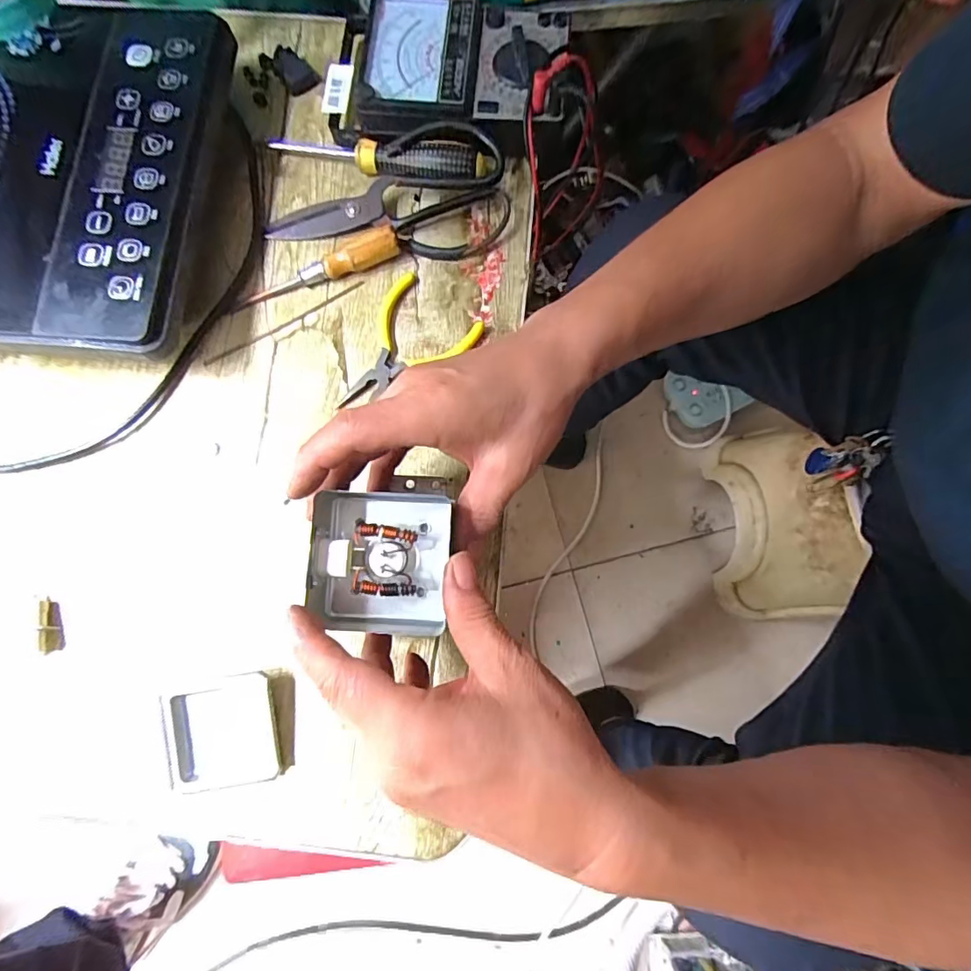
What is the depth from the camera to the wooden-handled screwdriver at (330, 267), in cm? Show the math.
Edge pixels: (235, 308), (399, 237)
Actual size across the line of sight ~ 14.2 cm
Size in the image = sqrt((399 - 235)**2 + (308 - 237)**2) = 179 px
Focal length ~ 510 px
Depth = focal length * actual size / size in the image = 510 * 14.2 / 179 = 40.5 cm
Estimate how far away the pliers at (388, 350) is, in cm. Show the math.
Edge pixels: (337, 408), (484, 321)
Actual size across the line of sight ~ 13.2 cm
Size in the image = sqrt((484 - 337)**2 + (408 - 321)**2) = 171 px
Depth = focal length * actual size / size in the image = 510 * 13.2 / 171 = 39.4 cm
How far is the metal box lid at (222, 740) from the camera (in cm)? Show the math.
Edge pixels: (164, 744), (277, 725)
Actual size across the line of sight ~ 7.6 cm
Size in the image = sqrt((277 - 164)**2 + (744 - 725)**2) = 115 px
Depth = focal length * actual size / size in the image = 510 * 7.6 / 115 = 33.7 cm
